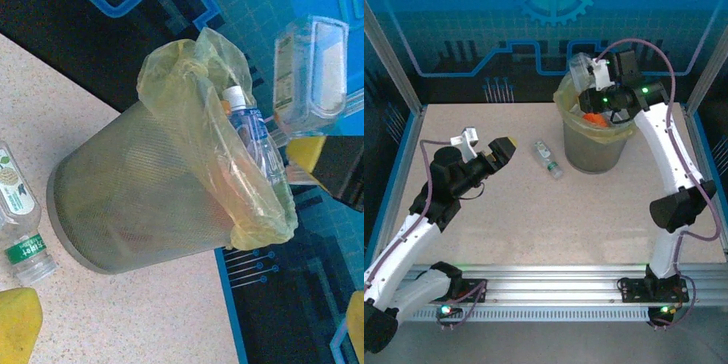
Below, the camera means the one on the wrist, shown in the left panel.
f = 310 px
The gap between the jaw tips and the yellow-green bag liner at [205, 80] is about 258mm.
